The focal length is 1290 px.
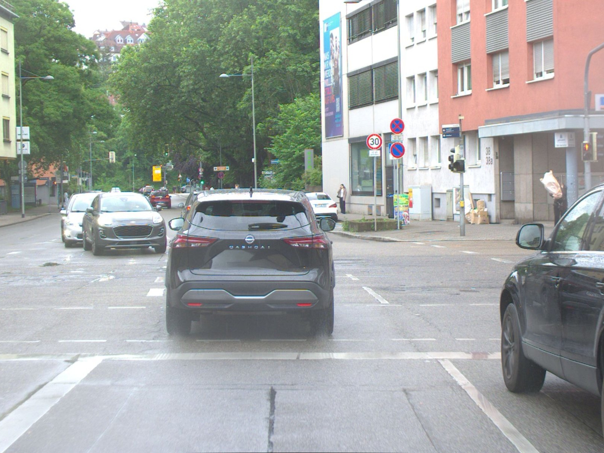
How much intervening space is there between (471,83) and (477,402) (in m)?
42.4

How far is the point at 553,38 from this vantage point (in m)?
42.8

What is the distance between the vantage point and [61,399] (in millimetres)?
9922

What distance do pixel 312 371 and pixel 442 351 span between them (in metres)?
1.90

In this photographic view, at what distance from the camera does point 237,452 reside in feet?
26.2

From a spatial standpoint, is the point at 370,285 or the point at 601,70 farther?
the point at 601,70

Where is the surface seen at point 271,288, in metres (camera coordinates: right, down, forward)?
(-0.30, 0.62, 12.98)

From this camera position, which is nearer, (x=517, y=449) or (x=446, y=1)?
(x=517, y=449)

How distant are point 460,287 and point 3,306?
740cm

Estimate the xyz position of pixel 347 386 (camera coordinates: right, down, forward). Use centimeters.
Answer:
(38, 132, 1073)

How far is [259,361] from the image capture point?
483 inches

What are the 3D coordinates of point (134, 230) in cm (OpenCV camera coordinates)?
(-405, 9, 3131)

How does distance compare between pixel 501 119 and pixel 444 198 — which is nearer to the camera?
pixel 501 119

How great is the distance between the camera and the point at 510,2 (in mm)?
46765

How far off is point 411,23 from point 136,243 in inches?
1208

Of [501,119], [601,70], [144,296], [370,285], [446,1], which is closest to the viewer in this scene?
[144,296]

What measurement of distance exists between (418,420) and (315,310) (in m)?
3.98

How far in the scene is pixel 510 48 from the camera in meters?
46.4

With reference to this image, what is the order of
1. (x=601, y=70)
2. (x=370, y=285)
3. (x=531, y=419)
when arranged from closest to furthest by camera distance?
(x=531, y=419)
(x=370, y=285)
(x=601, y=70)

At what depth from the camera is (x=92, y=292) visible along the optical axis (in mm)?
20400

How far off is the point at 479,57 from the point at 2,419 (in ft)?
139

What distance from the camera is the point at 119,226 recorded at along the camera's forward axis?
31377 mm

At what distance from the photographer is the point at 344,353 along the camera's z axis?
13.0 m
